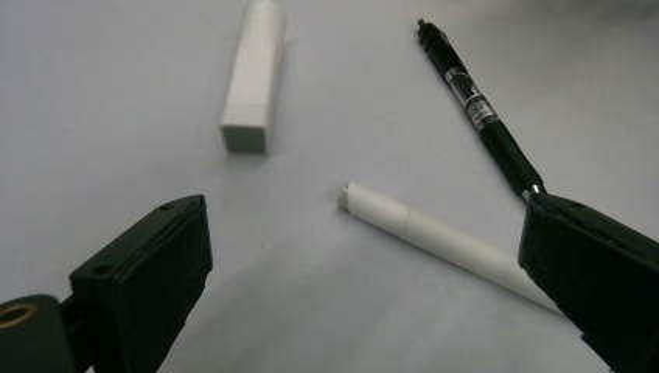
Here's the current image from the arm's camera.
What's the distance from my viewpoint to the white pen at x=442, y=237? 13.1 cm
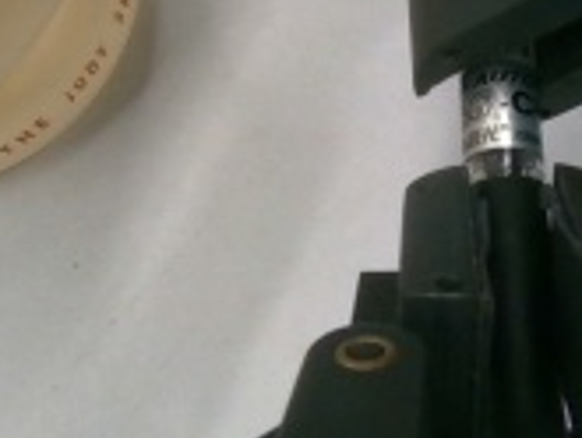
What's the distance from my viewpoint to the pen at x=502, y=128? 8.8 cm
